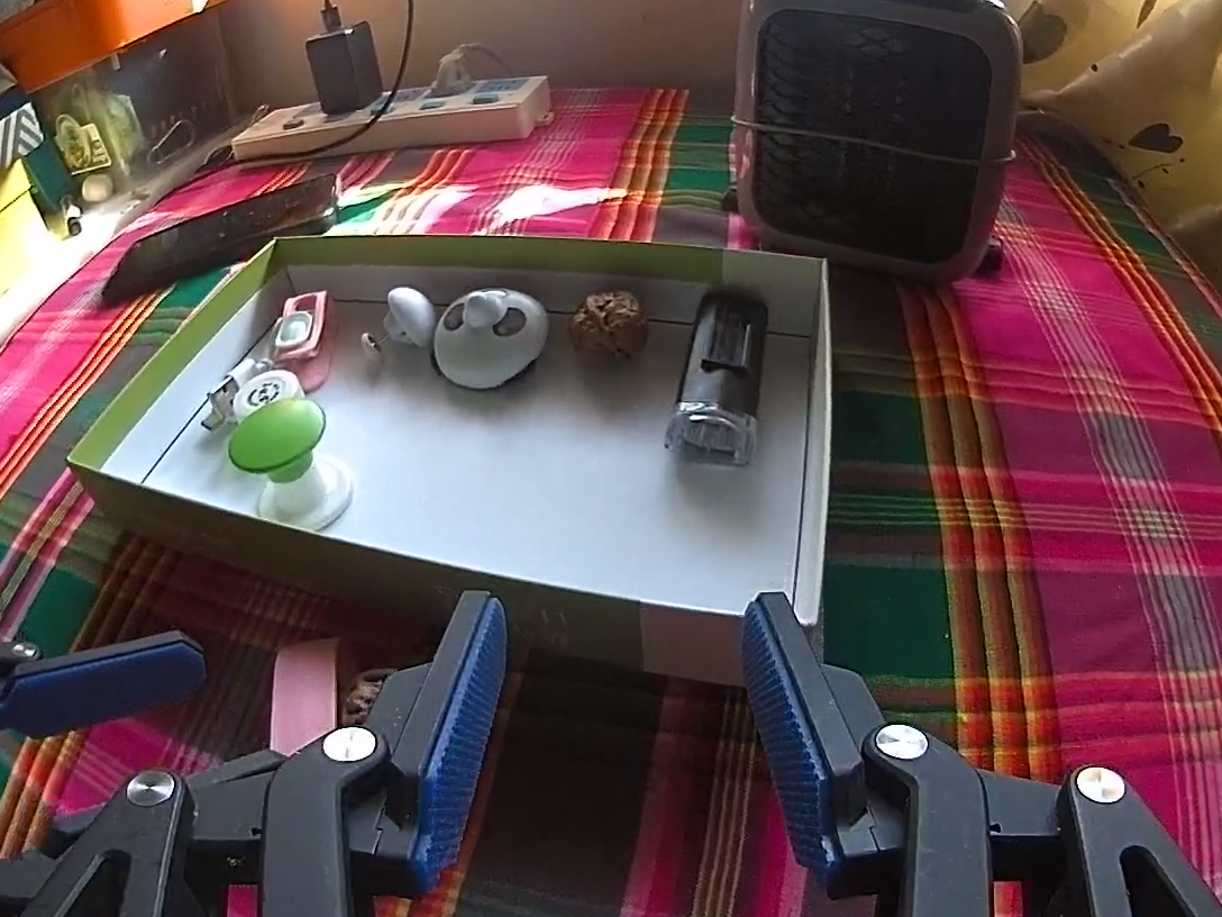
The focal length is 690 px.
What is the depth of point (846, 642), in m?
0.170
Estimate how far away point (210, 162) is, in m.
0.504
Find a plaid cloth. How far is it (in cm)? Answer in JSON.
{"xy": [1093, 543], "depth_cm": 18.0}
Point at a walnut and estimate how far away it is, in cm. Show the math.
Pixel: (607, 325)
Edge pixels: (568, 325), (647, 325)
Size in the image = 647 − 568 = 79 px
Physical size ≈ 2.7 cm
Distance from the camera = focal length × physical size / size in the image = 690 × 2.7 / 79 = 23.6 cm
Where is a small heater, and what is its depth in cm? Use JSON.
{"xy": [875, 81], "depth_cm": 22.7}
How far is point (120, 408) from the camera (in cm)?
20.6
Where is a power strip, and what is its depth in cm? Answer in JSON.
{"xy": [500, 106], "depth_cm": 42.1}
